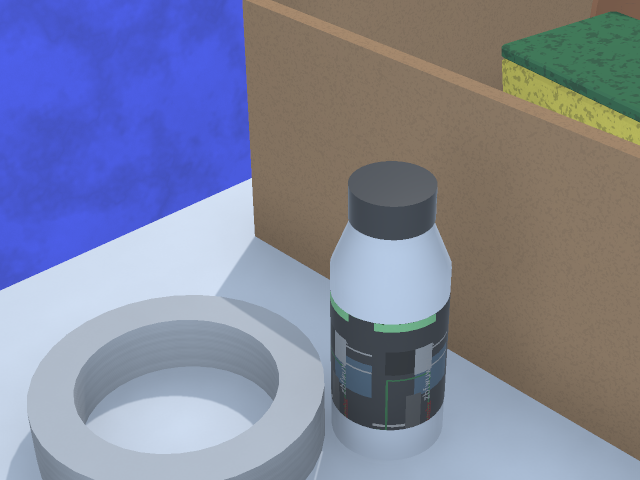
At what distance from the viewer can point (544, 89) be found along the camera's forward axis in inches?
20.88

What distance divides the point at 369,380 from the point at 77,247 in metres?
0.591

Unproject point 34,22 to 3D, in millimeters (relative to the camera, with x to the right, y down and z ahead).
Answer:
(-207, -158, 845)

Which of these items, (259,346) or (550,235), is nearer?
(550,235)

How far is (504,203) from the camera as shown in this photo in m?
0.427

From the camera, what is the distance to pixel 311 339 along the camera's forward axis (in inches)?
19.34

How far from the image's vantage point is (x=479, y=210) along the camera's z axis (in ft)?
1.437

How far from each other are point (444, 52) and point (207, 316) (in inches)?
8.29

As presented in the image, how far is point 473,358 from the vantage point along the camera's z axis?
0.475 meters

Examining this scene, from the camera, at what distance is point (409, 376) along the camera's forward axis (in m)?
0.410

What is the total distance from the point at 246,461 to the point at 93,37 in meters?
0.559

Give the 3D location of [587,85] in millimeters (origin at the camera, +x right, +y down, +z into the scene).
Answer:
(115, -66, 501)

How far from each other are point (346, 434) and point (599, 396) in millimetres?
95

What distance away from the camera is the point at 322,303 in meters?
0.512

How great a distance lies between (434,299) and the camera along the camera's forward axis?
397 millimetres

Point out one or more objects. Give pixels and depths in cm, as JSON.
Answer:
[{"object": "bottle", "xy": [389, 314], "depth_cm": 39.4}]

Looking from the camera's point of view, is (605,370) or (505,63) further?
(505,63)

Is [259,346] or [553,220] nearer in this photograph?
[553,220]
